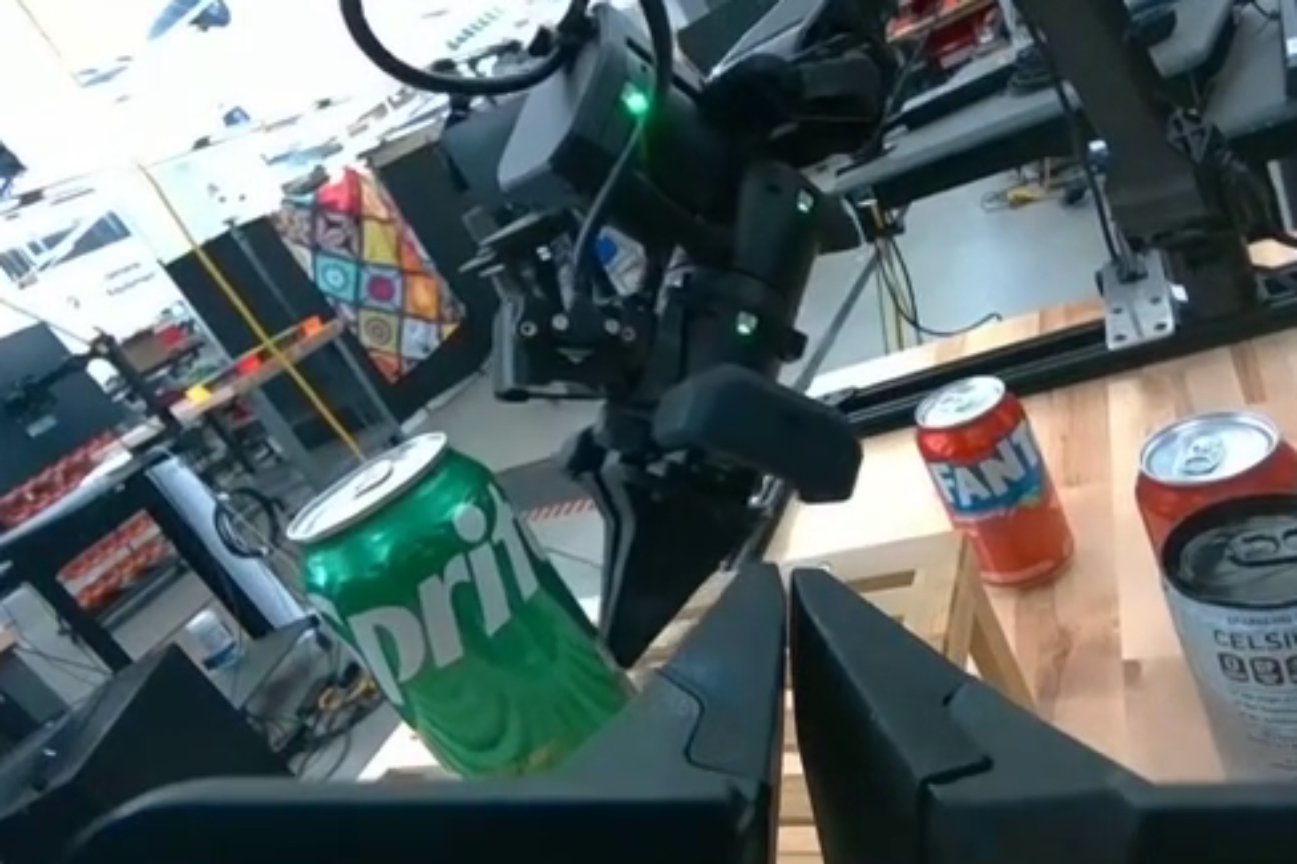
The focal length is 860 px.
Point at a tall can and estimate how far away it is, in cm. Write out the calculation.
Location: (979, 447)
Edges: (954, 383), (1032, 584)
Apparent size = sqrt((1032 - 954)^2 + (584 - 383)^2) = 216 px
Physical size ≈ 13.0 cm
Distance from the camera = focal length * physical size / apparent size = 860 * 13.0 / 216 = 51.8 cm
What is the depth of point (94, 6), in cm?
465.3
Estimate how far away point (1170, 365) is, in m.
0.665
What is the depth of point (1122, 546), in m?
0.520
